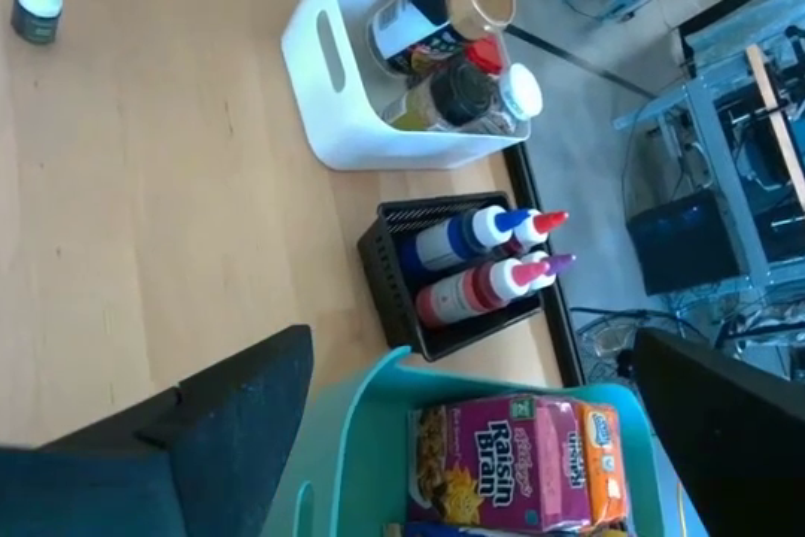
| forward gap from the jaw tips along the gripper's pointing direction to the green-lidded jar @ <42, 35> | 188 mm |
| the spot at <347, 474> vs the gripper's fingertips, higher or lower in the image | Lower |
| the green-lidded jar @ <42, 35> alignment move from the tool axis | Left by 220 mm / up by 81 mm |
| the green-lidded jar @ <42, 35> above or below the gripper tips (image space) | Above |
